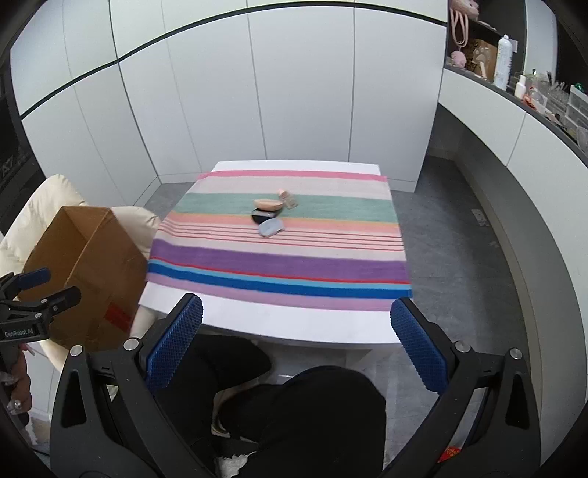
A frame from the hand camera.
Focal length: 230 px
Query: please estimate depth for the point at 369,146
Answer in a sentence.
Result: The point at 369,146 sits 111.1 centimetres from the camera.
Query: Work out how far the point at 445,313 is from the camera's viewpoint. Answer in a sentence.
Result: The depth of the point at 445,313 is 76.0 centimetres.
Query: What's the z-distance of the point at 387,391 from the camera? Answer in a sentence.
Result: Seen from the camera, the point at 387,391 lies at a depth of 61.5 centimetres.
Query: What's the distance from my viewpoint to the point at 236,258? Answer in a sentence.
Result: The point at 236,258 has a depth from the camera of 46.6 centimetres.
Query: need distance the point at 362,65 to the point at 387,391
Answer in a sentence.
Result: Between the point at 362,65 and the point at 387,391, the distance is 133.7 centimetres.
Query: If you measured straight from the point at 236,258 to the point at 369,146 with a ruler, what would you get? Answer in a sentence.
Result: The point at 369,146 lies at a distance from the point at 236,258 of about 97.9 centimetres.
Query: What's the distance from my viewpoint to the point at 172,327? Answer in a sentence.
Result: From the lens, the point at 172,327 is about 7.7 centimetres away.
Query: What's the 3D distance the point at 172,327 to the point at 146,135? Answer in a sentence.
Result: The distance of the point at 172,327 from the point at 146,135 is about 164.6 centimetres.
